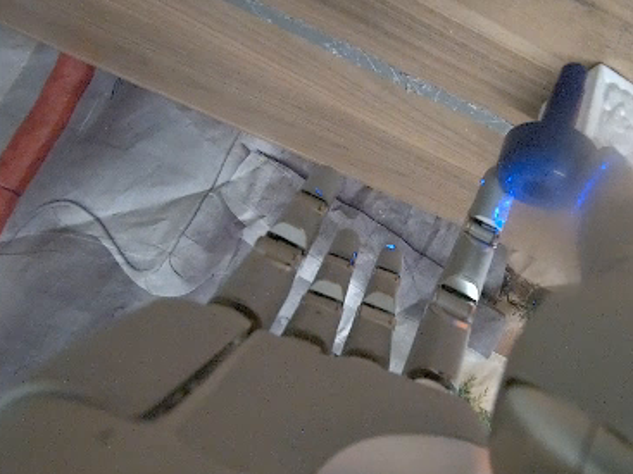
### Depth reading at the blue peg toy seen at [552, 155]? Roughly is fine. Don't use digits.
Eleven centimetres.

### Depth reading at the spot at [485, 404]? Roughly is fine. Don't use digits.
Forty-eight centimetres.

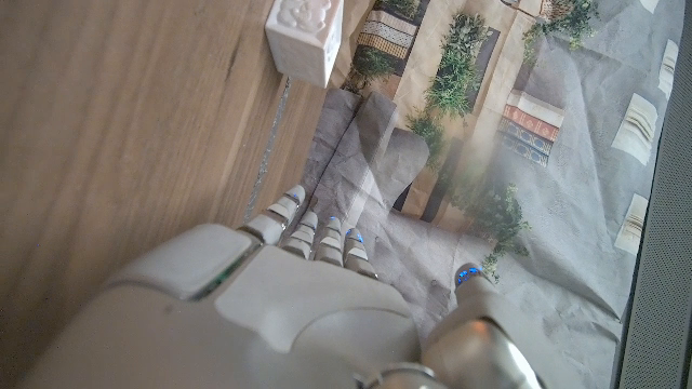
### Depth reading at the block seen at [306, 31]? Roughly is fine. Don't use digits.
Twenty centimetres.

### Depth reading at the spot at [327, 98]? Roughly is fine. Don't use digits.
Fifty-five centimetres.

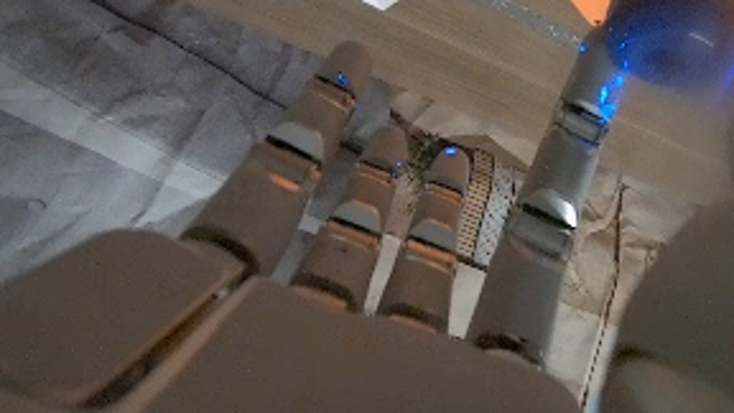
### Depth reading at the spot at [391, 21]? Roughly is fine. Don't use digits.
Forty-six centimetres.

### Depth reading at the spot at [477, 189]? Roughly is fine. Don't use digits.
Sixty-five centimetres.

